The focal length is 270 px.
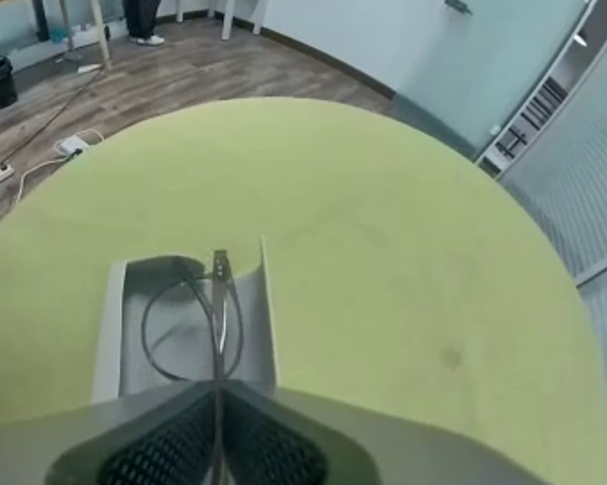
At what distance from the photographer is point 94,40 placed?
1581 mm

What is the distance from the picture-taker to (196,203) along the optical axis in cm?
20.7

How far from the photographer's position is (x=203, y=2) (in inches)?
90.98

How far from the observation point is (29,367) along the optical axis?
3.88 inches

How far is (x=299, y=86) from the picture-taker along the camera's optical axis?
199.2 centimetres

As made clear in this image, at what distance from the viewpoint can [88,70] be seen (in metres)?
1.346

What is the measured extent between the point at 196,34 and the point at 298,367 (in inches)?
118.61

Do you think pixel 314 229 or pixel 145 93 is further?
pixel 145 93

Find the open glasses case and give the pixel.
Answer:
(111, 346)

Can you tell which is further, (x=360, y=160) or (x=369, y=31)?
(x=369, y=31)

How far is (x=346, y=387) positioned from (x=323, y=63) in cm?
292.1

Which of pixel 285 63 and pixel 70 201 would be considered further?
pixel 285 63

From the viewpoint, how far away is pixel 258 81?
185.0 cm

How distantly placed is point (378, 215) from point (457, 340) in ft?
0.433

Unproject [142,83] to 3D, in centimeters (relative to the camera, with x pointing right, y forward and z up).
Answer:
(-100.8, 143.2, 110.8)

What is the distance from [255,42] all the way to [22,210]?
2945mm

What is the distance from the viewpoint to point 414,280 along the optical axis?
243mm

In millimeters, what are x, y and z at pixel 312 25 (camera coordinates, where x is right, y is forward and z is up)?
(217, 2259, 2049)
